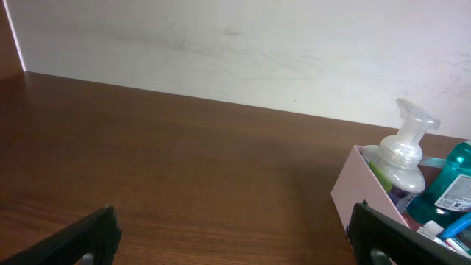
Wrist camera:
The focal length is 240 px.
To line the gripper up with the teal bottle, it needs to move 0.280 meters right.
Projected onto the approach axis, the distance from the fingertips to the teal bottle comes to 0.175 meters.
